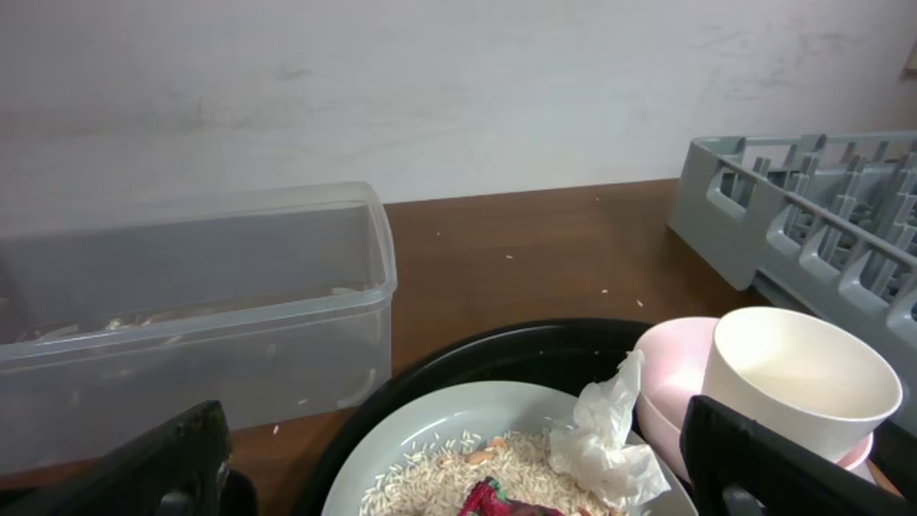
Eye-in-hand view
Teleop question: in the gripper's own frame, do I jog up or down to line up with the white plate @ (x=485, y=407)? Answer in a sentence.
For pointing at the white plate @ (x=485, y=407), the required vertical shift in gripper coordinates is down.
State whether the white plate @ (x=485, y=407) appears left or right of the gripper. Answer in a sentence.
For alignment with the white plate @ (x=485, y=407), the direction of travel is right.
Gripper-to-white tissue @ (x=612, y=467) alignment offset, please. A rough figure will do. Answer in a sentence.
Along its own axes, the gripper should go toward the white tissue @ (x=612, y=467) by 8 cm to the right and 12 cm down.
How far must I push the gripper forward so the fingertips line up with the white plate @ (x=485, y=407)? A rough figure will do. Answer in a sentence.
The along-axis distance from the fingertips to the white plate @ (x=485, y=407) works out to 16 cm.
